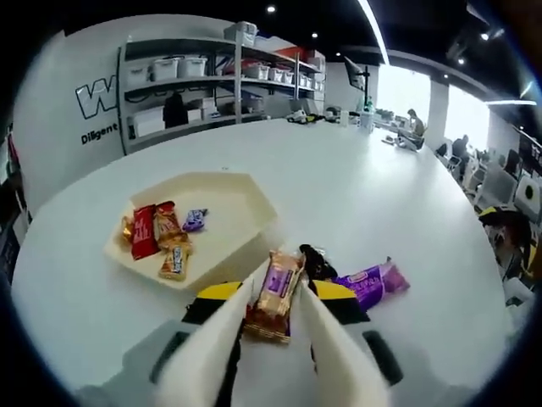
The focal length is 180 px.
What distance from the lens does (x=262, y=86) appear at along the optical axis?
2.902 metres

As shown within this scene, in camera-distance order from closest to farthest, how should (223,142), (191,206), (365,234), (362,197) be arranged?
(365,234), (191,206), (362,197), (223,142)

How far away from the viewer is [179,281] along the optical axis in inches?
5.09

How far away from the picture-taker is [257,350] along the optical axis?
0.092m

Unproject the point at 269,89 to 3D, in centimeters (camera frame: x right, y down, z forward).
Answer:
(-10.7, -229.2, 308.9)

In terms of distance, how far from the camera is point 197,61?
1.339 metres

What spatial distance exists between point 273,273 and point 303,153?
39.1 cm

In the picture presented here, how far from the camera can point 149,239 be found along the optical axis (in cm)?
15.1

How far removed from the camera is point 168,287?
0.128m

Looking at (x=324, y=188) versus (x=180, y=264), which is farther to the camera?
(x=324, y=188)

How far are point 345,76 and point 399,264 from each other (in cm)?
539.4

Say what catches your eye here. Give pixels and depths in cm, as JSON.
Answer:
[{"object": "white tabletop", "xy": [356, 203], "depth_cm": 25.2}, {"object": "wrapped snack bar", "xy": [274, 290], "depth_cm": 11.7}, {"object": "purple packet", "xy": [366, 283], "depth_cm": 12.0}, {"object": "red bar", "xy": [141, 233], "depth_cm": 15.5}, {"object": "little orange packet", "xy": [175, 262], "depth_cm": 13.7}, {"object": "orange-brown bar", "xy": [168, 225], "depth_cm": 17.0}]

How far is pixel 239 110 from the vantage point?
2077mm

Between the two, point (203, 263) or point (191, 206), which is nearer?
point (203, 263)

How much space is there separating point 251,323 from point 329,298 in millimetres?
61

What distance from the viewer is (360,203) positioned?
0.827ft

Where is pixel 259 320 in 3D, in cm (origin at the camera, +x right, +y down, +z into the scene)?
(-1.0, 7.9, 10.1)

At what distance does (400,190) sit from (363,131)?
0.866 m
